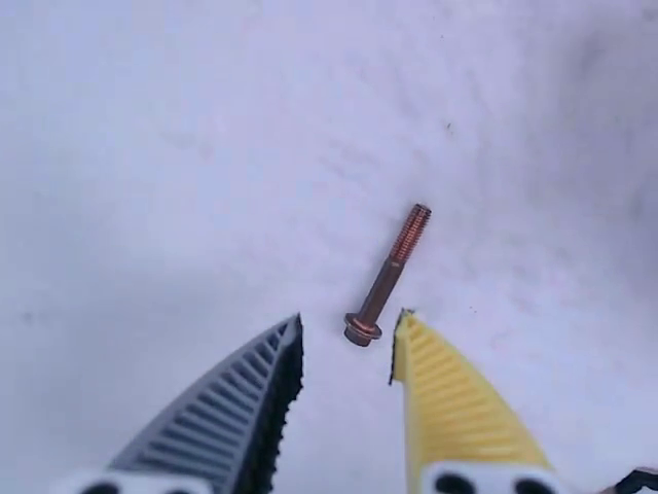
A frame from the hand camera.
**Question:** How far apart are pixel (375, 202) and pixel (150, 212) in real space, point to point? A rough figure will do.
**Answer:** 0.12 m

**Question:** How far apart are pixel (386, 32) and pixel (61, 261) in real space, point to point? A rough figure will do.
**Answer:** 0.21 m

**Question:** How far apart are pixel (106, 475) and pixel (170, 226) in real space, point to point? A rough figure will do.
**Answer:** 0.18 m

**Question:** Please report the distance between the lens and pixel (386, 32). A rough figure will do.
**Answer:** 0.20 m

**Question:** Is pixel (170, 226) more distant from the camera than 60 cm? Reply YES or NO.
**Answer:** NO

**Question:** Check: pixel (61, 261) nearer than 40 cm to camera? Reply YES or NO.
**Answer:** YES

